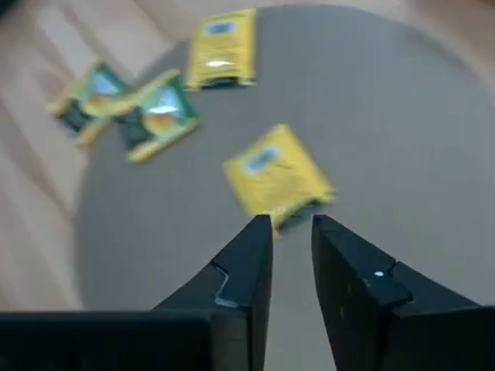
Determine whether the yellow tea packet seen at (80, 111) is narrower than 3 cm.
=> No.
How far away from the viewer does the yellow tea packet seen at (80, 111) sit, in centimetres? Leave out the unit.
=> 38.1
